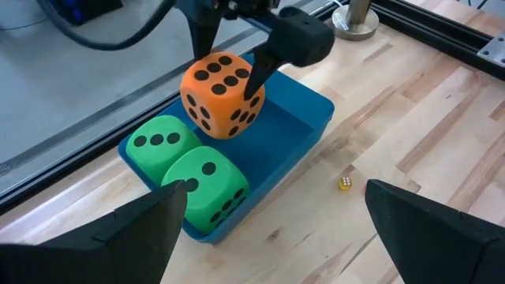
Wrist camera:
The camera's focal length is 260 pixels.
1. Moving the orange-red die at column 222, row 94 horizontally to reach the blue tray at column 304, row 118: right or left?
right
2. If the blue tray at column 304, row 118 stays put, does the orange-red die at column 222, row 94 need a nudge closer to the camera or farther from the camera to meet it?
farther
